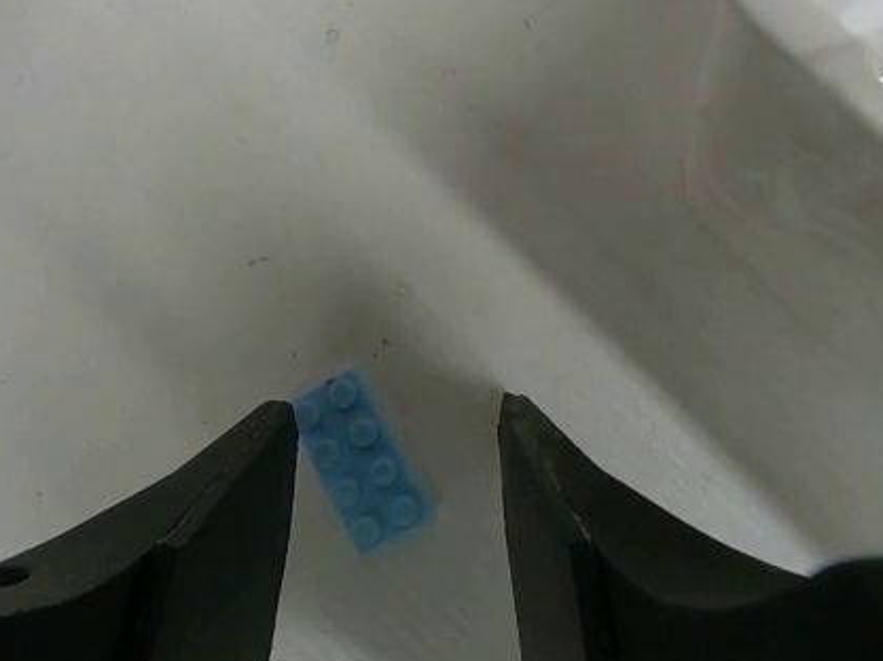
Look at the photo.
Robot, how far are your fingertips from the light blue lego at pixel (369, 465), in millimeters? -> 12 millimeters away.
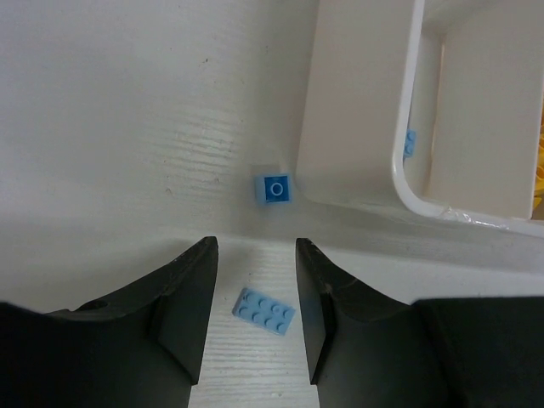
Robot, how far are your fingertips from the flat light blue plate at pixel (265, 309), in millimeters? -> 47 millimeters away.
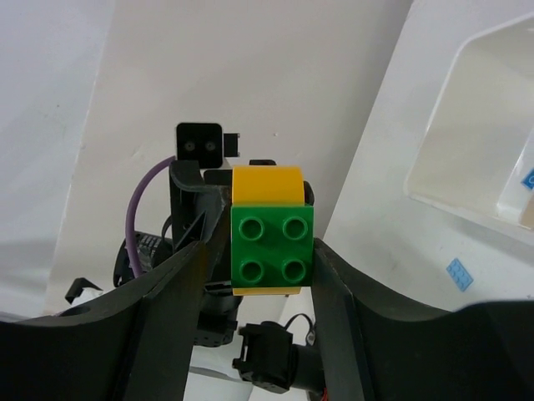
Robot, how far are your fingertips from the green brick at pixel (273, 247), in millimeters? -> 21 millimeters away.
